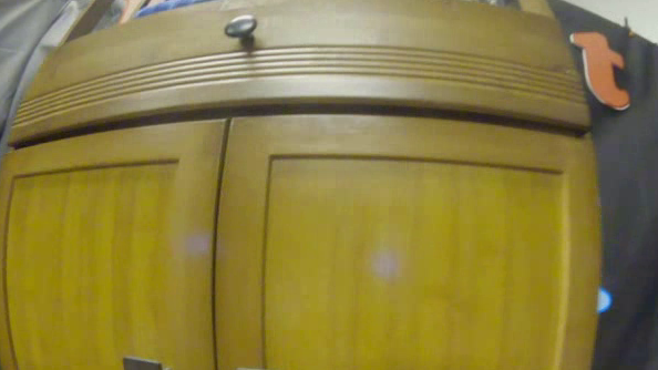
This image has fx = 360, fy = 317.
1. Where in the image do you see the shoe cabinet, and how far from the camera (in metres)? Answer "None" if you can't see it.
<294, 295>, 0.217 m
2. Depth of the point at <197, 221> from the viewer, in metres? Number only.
0.234
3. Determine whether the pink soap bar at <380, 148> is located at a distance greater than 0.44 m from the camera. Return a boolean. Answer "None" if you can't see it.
None
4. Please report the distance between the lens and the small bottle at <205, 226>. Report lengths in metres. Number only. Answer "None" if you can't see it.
None
